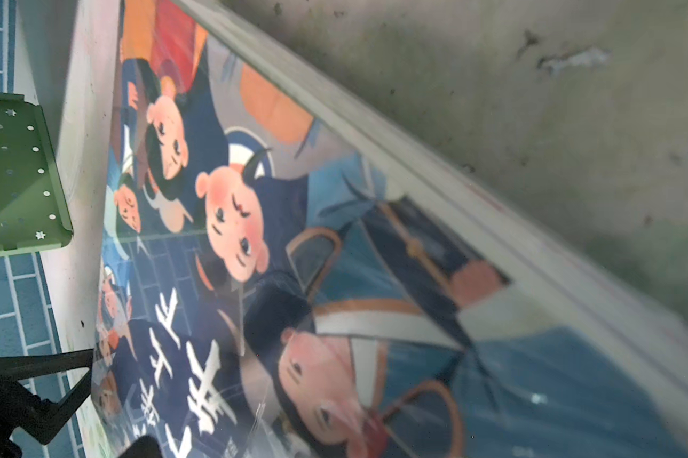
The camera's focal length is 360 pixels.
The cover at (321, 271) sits 4.6 cm from the gripper's fingertips.
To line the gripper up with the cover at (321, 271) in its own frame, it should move 0.3 cm to the right and 4.5 cm up.
